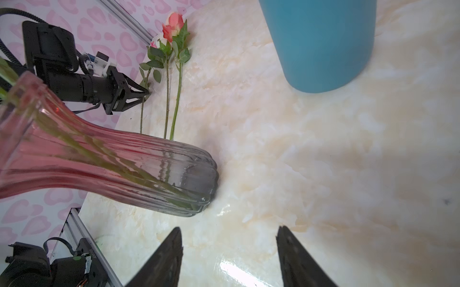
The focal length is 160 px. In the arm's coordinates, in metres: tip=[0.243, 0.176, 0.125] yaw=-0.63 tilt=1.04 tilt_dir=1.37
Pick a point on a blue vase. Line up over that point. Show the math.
Blue vase: pixel (321, 32)
Going straight down, the gripper lands at: (286, 229)
Gap right in the image ≈ 0.079 m
Gap up in the image ≈ 0.145 m
Image right, in the arm's axes = (cos(yaw), sin(yaw)) = (cos(-0.63), sin(-0.63)) = (0.808, -0.589)
Image up, in the arm's axes = (-sin(yaw), cos(yaw)) = (0.589, 0.808)
Move = gap right × image right + gap up × image up = 0.079 × (0.808, -0.589) + 0.145 × (0.589, 0.808) = (0.149, 0.071) m
Target = tip + move = (0.243, 0.176) + (0.149, 0.071) = (0.392, 0.247) m
Length of the move = √(0.149² + 0.071²) = 0.165 m
Lined up before moving (within 0.02 m)? 0.165 ≥ 0.02, so no
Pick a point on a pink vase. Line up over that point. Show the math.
Pink vase: pixel (155, 173)
Going straight down, the gripper lands at: (286, 229)
Gap right in the image ≈ -0.112 m
Gap up in the image ≈ 0.056 m
Image right, in the arm's axes = (cos(yaw), sin(yaw)) = (cos(-0.63), sin(-0.63)) = (0.808, -0.589)
Image up, in the arm's axes = (-sin(yaw), cos(yaw)) = (0.589, 0.808)
Move = gap right × image right + gap up × image up = -0.112 × (0.808, -0.589) + 0.056 × (0.589, 0.808) = (-0.058, 0.111) m
Target = tip + move = (0.243, 0.176) + (-0.058, 0.111) = (0.185, 0.287) m
Length of the move = √((-0.058)² + 0.111²) = 0.125 m
Lined up before moving (within 0.02 m)? 0.125 ≥ 0.02, so no
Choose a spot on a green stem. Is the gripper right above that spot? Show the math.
Green stem: pixel (175, 117)
Going straight down, the gripper lands at: (286, 229)
Gap right in the image ≈ -0.231 m
Gap up in the image ≈ 0.227 m
Image right, in the arm's axes = (cos(yaw), sin(yaw)) = (cos(-0.63), sin(-0.63)) = (0.808, -0.589)
Image up, in the arm's axes = (-sin(yaw), cos(yaw)) = (0.589, 0.808)
Move = gap right × image right + gap up × image up = -0.231 × (0.808, -0.589) + 0.227 × (0.589, 0.808) = (-0.053, 0.319) m
Target = tip + move = (0.243, 0.176) + (-0.053, 0.319) = (0.190, 0.495) m
Length of the move = √((-0.053)² + 0.319²) = 0.323 m
Lined up (within 0.02 m)? 0.323 ≥ 0.02, so no
